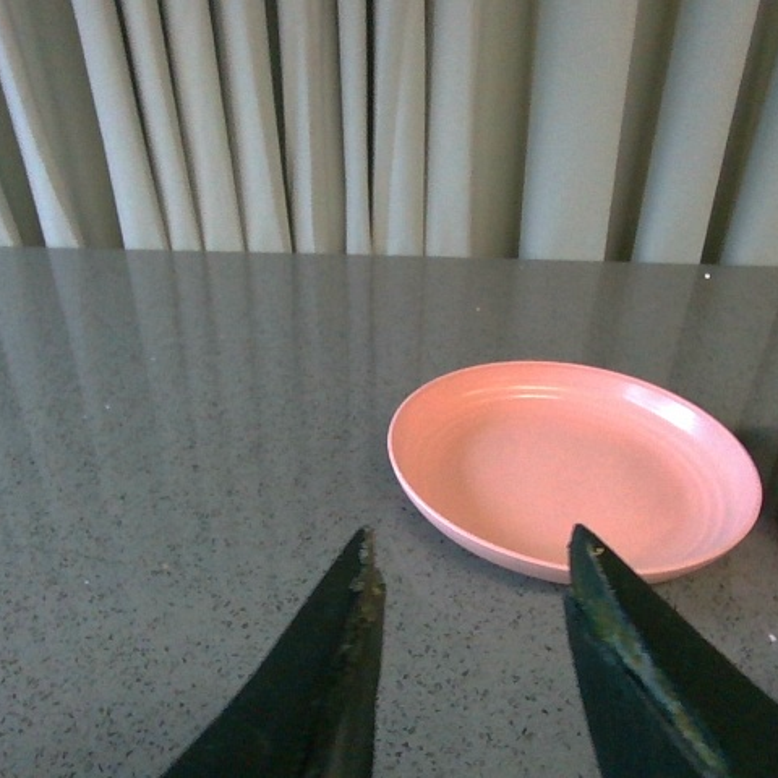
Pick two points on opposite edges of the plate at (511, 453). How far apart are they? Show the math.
Actual span ~ 18.8 cm
Opposite edges: (396, 472), (757, 472)
Apparent span = 757 - 396 = 361 px
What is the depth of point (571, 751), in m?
0.232
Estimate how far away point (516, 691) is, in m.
0.253
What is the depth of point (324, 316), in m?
0.582
